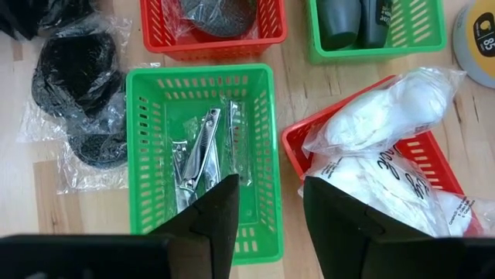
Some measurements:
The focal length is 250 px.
[request] What is the position of the black disc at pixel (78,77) relative to the gripper's fingertip point, as x, y, z in cm with camera axes x right, y down, z forward?
[reply] (-16.6, -7.7, 12.0)
